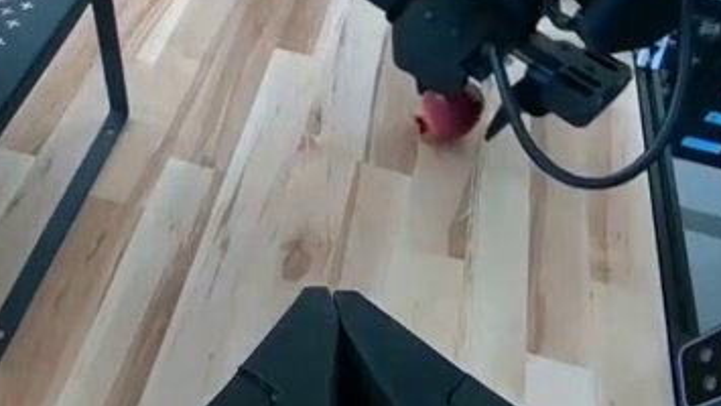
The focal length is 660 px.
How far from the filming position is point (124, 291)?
15.63 inches

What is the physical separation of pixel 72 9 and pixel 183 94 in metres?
0.164

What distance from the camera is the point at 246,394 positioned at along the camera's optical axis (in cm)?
6.8

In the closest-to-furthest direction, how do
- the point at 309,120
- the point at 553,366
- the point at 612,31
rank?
the point at 612,31 < the point at 553,366 < the point at 309,120

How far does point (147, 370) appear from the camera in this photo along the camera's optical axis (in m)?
0.371

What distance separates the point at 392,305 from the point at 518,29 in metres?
0.190

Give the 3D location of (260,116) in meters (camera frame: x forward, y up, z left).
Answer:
(0.510, 0.067, 0.079)

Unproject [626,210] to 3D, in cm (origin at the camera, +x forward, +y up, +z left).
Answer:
(53.0, -0.6, -19.8)

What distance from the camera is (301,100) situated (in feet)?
1.737

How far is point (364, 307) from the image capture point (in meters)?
0.096

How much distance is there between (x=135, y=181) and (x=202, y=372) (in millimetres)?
149

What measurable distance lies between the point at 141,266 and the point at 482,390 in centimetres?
37.1

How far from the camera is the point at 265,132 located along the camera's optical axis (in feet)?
1.642

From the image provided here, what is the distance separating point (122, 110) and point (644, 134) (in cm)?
42.9

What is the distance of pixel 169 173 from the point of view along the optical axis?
45.8 centimetres

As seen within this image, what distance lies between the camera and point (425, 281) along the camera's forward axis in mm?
452

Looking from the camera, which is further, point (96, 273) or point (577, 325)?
point (577, 325)

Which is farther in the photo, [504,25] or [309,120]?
[309,120]

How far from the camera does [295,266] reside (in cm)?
43.6

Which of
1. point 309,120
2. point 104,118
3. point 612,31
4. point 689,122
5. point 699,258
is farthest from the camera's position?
point 699,258

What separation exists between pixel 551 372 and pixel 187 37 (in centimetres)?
37.9

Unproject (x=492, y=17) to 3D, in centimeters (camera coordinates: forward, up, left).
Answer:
(40.6, 11.0, -7.6)

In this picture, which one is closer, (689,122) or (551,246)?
(551,246)
